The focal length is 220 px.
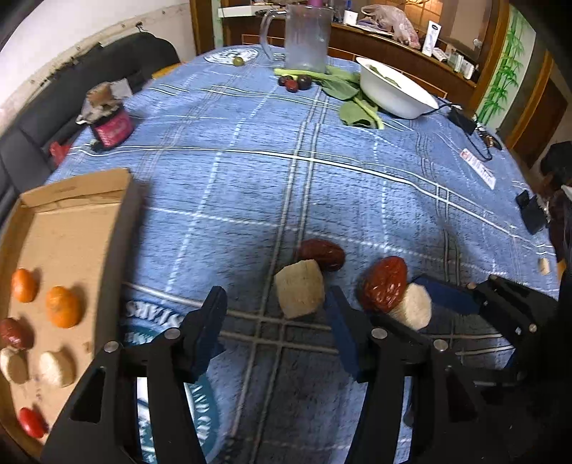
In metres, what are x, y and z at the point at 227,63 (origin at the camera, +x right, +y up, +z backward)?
(-0.101, 0.362, -0.356)

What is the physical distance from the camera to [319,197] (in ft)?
0.602

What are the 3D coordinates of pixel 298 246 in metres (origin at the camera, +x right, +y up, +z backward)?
(0.016, -0.009, -0.160)

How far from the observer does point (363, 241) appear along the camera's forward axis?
0.537 feet

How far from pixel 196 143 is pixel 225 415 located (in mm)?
246

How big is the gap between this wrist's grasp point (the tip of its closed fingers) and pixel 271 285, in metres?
0.014

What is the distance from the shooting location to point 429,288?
0.124m

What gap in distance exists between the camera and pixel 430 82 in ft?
1.728

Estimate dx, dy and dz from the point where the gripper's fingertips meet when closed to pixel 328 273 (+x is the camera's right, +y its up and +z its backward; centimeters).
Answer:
(3.7, 0.7, -1.9)

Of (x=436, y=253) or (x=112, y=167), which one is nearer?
(x=436, y=253)

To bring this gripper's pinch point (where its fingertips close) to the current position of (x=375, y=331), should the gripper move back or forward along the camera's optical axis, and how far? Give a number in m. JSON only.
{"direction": "back", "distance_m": 0.057}

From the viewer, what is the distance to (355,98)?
27.6 cm

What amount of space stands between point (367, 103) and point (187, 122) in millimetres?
268

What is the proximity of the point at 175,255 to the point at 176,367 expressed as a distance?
10.6 cm

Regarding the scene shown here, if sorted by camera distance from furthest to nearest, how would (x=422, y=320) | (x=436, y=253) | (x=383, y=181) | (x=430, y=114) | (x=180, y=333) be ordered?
(x=430, y=114) > (x=383, y=181) > (x=436, y=253) > (x=422, y=320) > (x=180, y=333)

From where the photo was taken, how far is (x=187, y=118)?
0.792 feet

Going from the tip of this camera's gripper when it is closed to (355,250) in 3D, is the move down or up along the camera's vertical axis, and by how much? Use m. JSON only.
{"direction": "up", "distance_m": 0.022}

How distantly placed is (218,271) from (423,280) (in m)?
0.146

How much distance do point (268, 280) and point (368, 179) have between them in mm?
131

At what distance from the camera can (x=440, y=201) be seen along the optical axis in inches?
7.29

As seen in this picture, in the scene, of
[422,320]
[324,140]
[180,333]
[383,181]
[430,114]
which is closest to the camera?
[180,333]

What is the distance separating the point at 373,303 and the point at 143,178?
226 mm

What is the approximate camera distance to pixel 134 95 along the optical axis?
10.60 inches

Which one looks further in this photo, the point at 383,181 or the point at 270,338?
the point at 383,181

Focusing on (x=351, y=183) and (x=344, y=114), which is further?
(x=344, y=114)

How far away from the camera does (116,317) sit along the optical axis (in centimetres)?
11.5

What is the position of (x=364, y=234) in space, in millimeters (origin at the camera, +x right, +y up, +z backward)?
(71, -1, -167)
